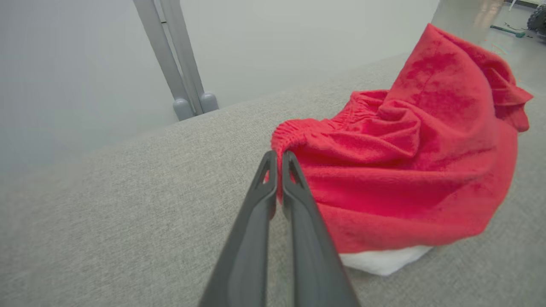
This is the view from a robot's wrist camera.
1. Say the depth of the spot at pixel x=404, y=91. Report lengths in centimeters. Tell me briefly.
The spot at pixel x=404, y=91 is at a depth of 17.9 cm.
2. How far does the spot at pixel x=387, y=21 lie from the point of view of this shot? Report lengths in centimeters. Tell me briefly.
In this image, the depth of the spot at pixel x=387, y=21 is roughly 70.3 cm.
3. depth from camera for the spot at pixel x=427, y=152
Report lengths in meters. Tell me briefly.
From the lens, the spot at pixel x=427, y=152 is about 0.136 m away.
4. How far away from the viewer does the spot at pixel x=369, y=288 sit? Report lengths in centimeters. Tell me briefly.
The distance from the camera to the spot at pixel x=369, y=288 is 12.9 cm.
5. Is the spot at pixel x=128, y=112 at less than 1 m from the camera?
yes
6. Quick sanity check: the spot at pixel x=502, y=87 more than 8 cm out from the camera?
yes
